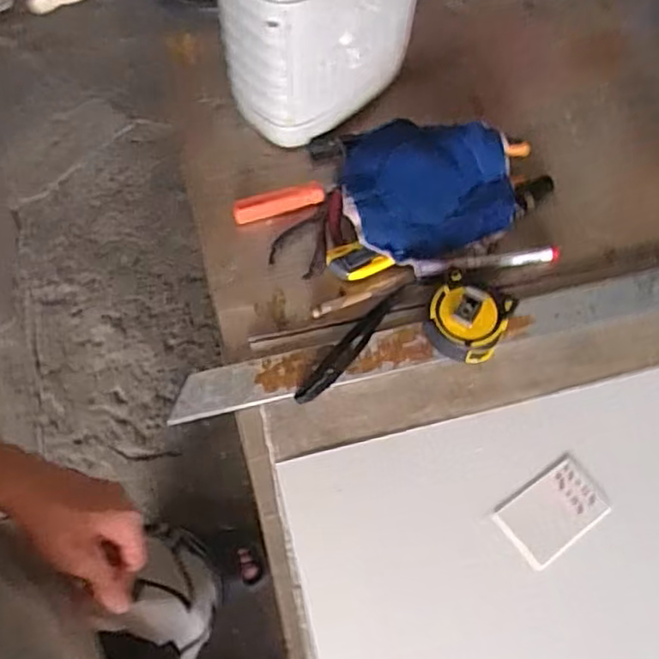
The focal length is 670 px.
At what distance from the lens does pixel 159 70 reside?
1810 mm

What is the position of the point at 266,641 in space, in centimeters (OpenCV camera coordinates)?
(-11.4, 56.2, 122.2)

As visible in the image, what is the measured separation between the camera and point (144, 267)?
156.9 centimetres

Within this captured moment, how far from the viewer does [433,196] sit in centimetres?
61.1

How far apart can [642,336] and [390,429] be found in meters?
0.236

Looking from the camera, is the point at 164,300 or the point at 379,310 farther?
the point at 164,300

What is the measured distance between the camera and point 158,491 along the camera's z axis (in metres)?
1.354

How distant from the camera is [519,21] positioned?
0.751m

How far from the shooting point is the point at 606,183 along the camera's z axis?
68.2cm

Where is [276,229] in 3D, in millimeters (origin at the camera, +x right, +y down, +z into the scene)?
(-51, -97, 647)

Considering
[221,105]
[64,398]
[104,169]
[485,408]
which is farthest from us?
[104,169]

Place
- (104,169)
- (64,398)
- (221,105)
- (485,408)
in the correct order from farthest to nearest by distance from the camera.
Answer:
(104,169)
(64,398)
(221,105)
(485,408)

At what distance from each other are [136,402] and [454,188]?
999 mm

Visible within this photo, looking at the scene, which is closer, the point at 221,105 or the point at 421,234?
the point at 421,234

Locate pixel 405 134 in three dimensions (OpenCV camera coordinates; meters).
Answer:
(0.073, -0.187, 0.638)

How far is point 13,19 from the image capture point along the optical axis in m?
2.046

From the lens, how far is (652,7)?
75.5cm

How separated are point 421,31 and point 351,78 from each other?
0.519 feet

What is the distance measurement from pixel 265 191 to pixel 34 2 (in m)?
1.793

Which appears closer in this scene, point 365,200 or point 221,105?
point 365,200

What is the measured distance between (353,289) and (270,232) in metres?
0.103

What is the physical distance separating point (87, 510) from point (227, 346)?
193mm

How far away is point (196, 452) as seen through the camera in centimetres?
138.1
